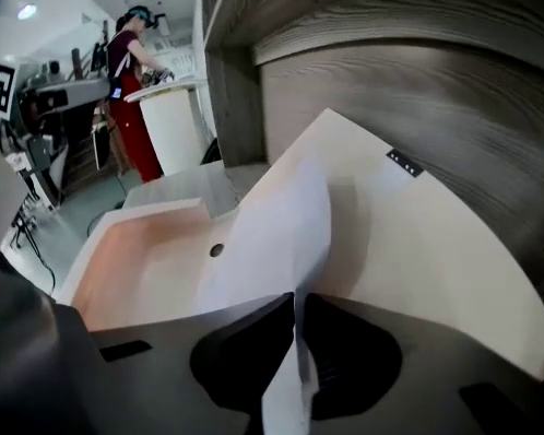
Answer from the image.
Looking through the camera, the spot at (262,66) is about 323 mm away.
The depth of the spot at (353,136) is 151 mm.
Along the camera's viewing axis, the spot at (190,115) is 899 mm out.
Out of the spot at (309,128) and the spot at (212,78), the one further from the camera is the spot at (212,78).
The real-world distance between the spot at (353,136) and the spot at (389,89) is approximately 63 mm.
